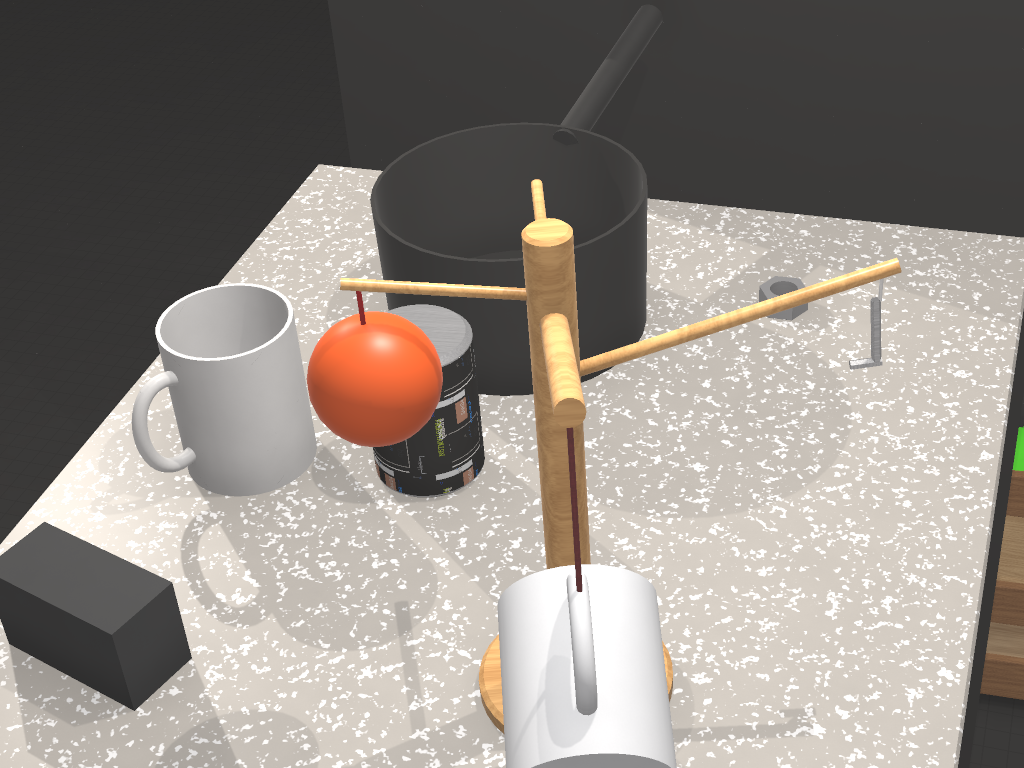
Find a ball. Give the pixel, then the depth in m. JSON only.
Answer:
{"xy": [374, 379], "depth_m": 0.775}

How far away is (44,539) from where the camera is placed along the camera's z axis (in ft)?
3.23

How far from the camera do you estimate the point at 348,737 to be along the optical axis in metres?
0.92

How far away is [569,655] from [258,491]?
38.5 centimetres

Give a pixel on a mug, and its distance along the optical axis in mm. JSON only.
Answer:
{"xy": [584, 671], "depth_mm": 739}

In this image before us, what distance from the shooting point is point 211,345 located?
112.7 cm

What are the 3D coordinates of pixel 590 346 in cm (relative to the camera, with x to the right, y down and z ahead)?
(5.6, -2.7, 116.4)

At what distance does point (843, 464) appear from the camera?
108.6cm

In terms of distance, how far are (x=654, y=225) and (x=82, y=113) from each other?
257.4cm

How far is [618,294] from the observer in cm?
116.0

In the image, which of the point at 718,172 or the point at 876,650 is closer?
the point at 876,650

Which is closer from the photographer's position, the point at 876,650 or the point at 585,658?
the point at 585,658

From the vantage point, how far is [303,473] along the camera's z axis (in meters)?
1.12

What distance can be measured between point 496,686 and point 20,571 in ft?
0.95

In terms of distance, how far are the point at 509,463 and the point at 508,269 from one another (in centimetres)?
13.1

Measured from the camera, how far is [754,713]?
917mm

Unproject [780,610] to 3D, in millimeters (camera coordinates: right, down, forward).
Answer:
(161, 136, 981)

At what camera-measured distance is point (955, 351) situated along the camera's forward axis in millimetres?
1179

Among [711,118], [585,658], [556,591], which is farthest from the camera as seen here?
[711,118]
